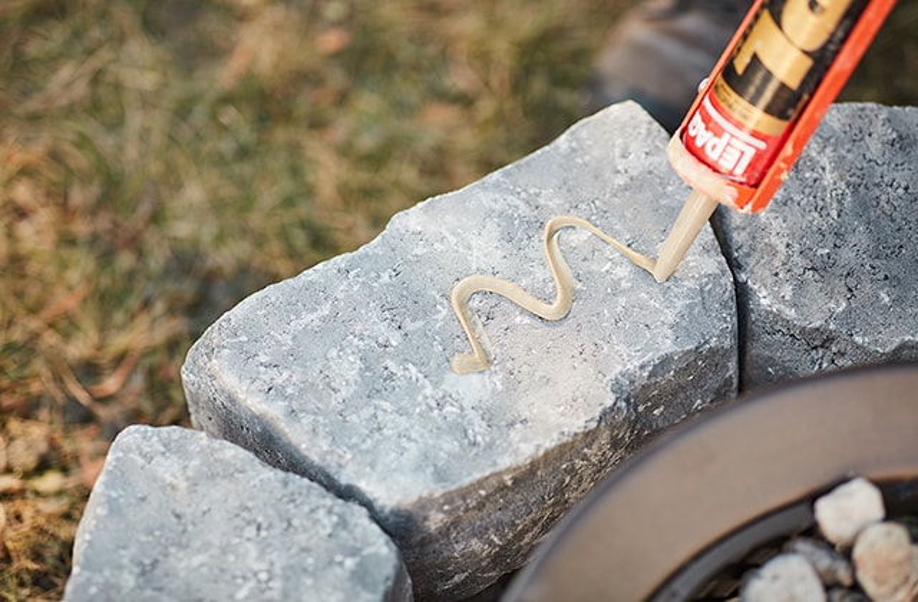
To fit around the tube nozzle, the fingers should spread 12 mm.
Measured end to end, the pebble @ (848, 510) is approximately 32 mm.
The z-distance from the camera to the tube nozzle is 787 mm.
